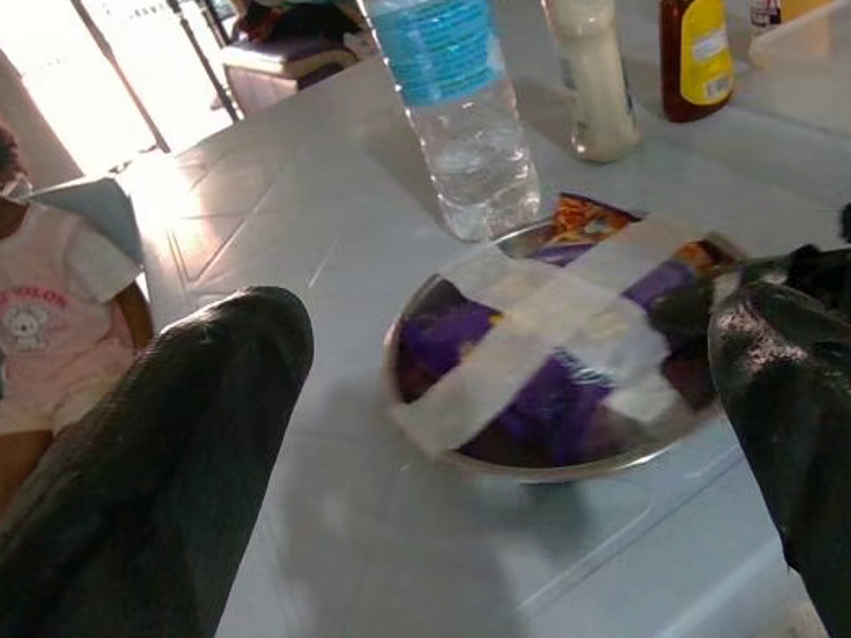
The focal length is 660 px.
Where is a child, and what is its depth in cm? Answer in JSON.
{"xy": [20, 323], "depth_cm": 102.7}
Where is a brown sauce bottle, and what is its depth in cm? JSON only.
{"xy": [690, 12], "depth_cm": 42.1}
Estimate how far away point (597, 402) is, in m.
0.236
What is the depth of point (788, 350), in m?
0.079
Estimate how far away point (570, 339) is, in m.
0.260
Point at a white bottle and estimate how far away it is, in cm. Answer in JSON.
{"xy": [588, 43], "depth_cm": 39.7}
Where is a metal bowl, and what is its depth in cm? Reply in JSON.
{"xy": [477, 443], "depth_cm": 24.0}
